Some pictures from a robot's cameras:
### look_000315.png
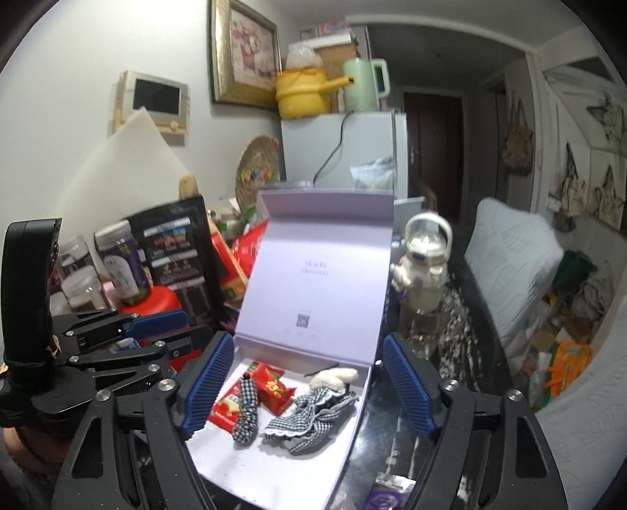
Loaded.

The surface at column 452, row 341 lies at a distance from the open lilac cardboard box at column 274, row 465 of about 367 mm.
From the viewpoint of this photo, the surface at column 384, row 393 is 310 mm away.
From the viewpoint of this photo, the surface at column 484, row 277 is 563 mm away.
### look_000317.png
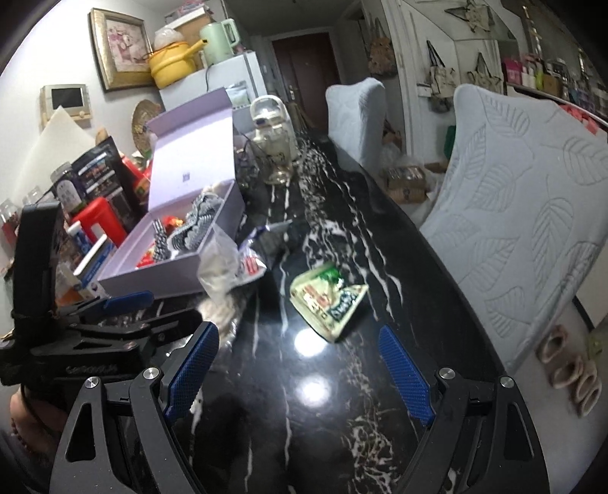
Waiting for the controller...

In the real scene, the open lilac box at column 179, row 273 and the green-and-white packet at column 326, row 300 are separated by 184 mm, point to point.
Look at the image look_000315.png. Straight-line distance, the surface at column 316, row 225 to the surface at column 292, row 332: 181 mm.
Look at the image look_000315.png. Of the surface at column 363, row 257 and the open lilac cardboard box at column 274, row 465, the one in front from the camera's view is the open lilac cardboard box at column 274, row 465.
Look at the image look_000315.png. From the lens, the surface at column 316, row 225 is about 413 mm away.
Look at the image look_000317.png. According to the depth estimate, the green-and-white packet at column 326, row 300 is 214 mm from the camera.
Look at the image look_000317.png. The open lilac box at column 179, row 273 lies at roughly 267 mm from the camera.
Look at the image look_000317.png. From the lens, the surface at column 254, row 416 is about 157 mm away.
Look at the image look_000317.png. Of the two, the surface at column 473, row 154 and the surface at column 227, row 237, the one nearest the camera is the surface at column 227, row 237.
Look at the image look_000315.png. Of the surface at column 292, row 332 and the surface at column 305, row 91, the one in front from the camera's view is the surface at column 292, row 332.
